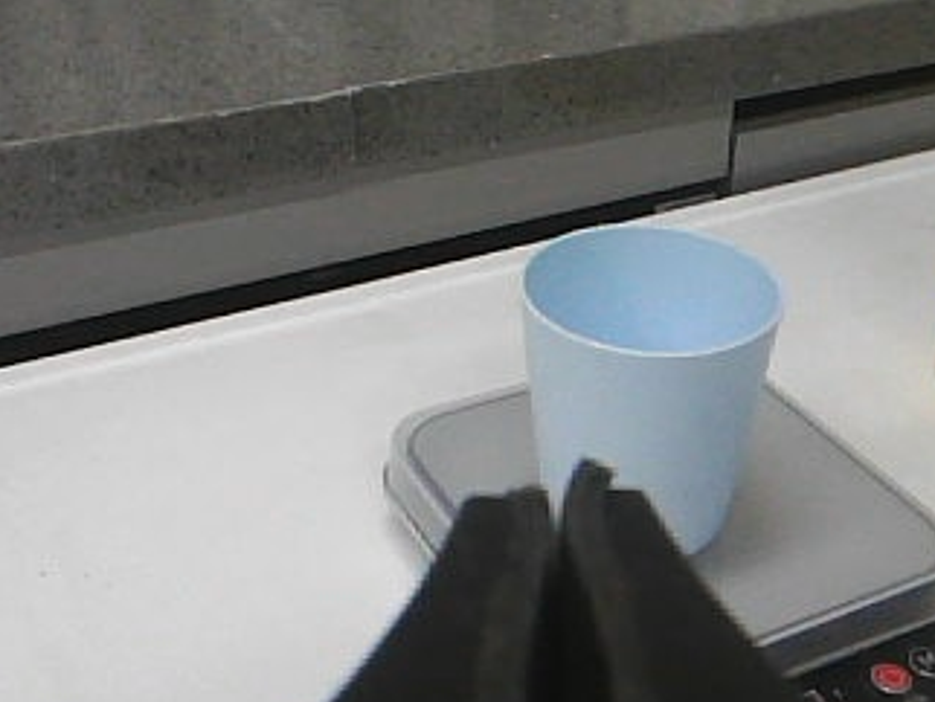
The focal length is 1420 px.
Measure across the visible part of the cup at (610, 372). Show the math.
True span: about 6.6 cm
Edge pixels: (526, 351), (754, 408)
Apparent span = sqrt((754 - 526)^2 + (408 - 351)^2) = 235 px
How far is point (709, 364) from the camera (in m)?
0.378
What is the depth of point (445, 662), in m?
0.090
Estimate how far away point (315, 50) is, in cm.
63.7
